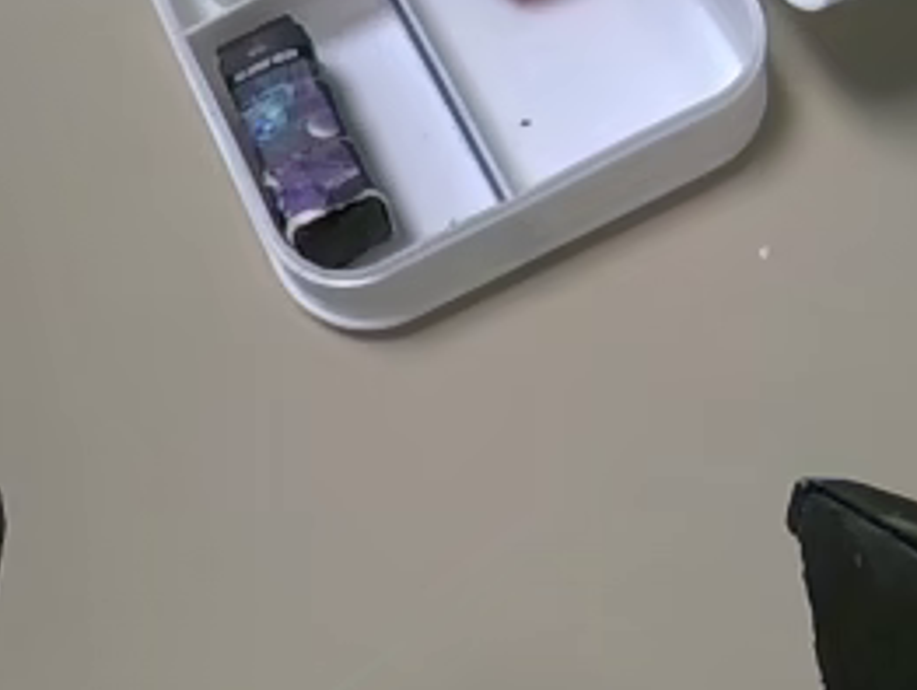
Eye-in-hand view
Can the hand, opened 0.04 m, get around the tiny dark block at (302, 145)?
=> yes
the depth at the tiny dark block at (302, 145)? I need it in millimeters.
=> 228 mm
